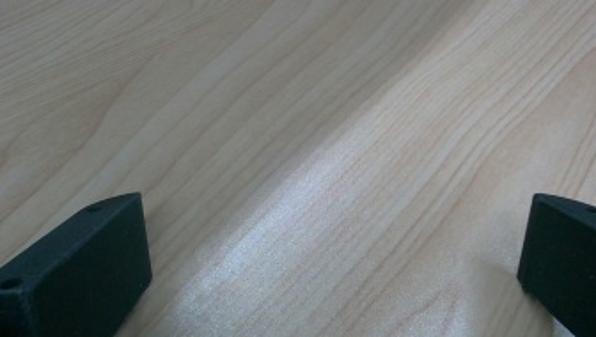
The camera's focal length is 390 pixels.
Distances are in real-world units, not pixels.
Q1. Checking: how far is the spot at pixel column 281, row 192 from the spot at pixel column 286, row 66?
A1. 0.067 m

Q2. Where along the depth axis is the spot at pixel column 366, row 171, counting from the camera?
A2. 0.141 m

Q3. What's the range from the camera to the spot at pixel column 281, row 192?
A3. 0.135 m

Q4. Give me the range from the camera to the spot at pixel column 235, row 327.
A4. 0.106 m

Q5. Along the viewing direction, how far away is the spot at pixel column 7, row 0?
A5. 0.206 m

